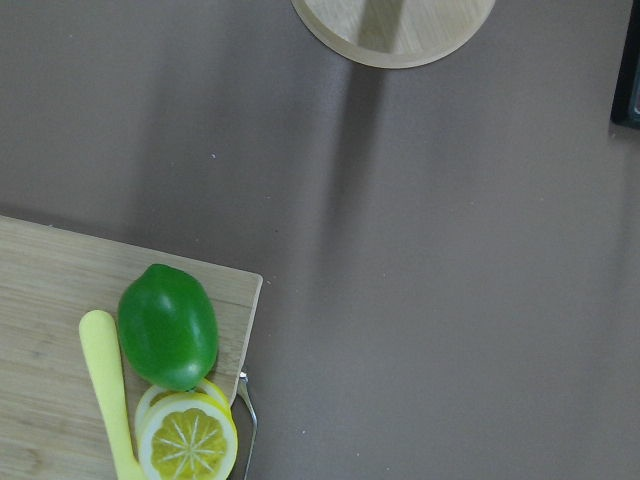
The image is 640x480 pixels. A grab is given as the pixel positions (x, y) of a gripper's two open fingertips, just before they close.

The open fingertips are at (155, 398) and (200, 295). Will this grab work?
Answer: No

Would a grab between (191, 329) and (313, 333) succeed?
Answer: No

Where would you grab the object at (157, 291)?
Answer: [[112, 325], [237, 319]]

